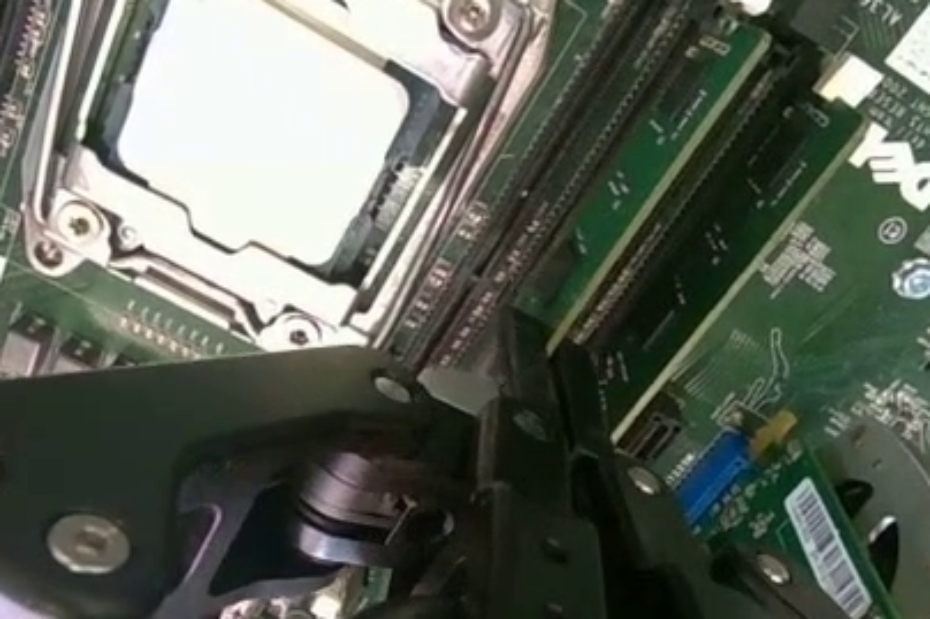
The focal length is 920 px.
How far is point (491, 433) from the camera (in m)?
0.123
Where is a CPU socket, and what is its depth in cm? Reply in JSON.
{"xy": [293, 74], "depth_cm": 15.5}
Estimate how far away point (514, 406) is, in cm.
13.3
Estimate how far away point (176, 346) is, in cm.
19.2
